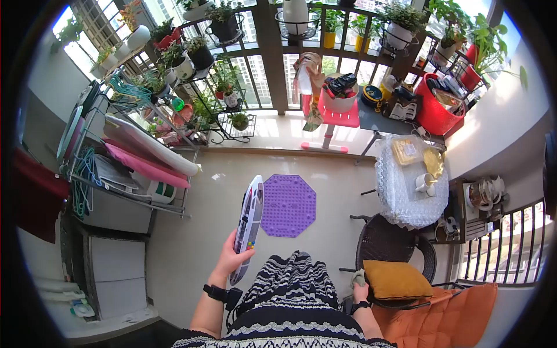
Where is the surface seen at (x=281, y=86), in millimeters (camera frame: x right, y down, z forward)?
(-27, -703, 1295)

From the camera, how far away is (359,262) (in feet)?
2.364

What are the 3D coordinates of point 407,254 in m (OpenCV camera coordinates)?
(0.804, 0.526, 0.886)

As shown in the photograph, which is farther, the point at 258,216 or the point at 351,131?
the point at 351,131

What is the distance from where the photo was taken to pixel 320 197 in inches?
67.38

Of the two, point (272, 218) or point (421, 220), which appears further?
point (272, 218)

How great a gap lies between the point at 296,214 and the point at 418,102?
124.4 cm

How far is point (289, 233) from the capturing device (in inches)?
53.66

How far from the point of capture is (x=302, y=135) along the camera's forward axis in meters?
2.066

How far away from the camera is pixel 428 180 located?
766 millimetres

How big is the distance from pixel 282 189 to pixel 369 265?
92.5cm

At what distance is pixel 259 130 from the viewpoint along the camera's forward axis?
1925 mm

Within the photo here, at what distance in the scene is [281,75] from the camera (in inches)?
46.19

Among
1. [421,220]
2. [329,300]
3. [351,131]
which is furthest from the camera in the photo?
[351,131]

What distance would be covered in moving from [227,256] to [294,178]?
1.133m

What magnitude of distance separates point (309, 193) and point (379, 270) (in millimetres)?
870

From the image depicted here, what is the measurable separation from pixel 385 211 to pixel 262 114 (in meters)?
1.320

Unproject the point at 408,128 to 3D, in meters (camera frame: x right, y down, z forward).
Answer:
(0.892, -0.339, 1.039)

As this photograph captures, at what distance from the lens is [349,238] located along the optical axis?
1320 mm

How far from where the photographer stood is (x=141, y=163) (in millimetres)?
660

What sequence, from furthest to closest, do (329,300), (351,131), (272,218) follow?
(351,131) → (272,218) → (329,300)

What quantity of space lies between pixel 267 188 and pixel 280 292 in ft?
3.530
